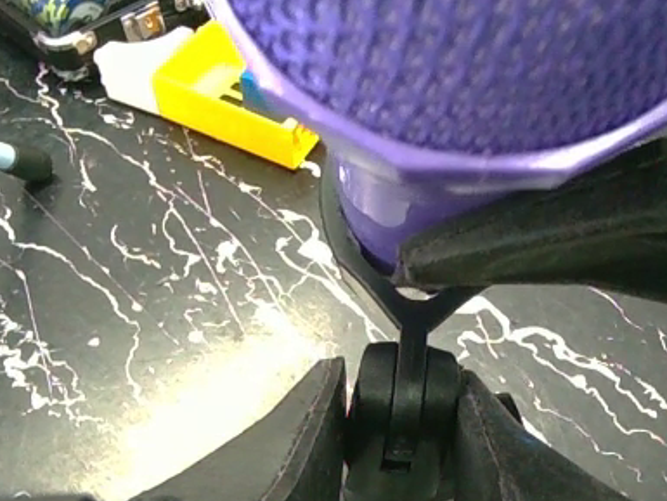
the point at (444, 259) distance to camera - 96 mm
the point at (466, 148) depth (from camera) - 62 mm
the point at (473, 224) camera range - 93 mm
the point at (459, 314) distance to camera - 353 mm
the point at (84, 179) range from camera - 412 mm
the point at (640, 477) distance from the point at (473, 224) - 261 mm
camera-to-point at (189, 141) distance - 432 mm
